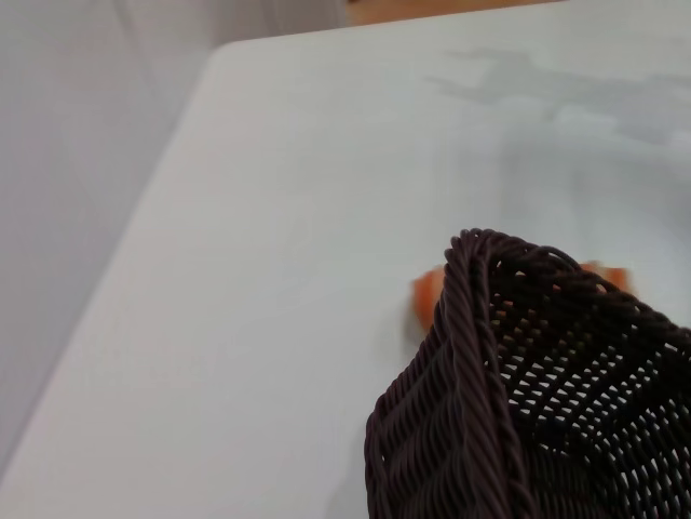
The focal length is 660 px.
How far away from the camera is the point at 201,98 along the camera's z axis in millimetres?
762

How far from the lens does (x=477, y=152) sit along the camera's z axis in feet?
1.942

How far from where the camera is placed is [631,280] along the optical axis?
1.516 feet

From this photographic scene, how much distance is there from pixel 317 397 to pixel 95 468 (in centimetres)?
15.8

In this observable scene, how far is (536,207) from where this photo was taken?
53.1 centimetres

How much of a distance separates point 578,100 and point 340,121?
227 mm

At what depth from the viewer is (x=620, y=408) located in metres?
0.347

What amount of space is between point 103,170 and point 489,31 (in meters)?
0.433

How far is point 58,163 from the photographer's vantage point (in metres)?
0.546

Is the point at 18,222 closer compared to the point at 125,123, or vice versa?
the point at 18,222

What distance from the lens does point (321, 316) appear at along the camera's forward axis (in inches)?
19.66

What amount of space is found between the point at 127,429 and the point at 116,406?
0.026 m

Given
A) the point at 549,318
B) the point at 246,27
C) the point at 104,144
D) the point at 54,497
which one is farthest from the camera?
the point at 246,27

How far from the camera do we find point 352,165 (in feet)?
2.027

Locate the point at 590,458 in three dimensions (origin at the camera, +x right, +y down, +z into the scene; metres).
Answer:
(0.136, 0.107, 0.360)

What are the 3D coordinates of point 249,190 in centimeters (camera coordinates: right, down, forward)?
(-8.4, -6.8, 62.5)

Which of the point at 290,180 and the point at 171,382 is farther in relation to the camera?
the point at 290,180
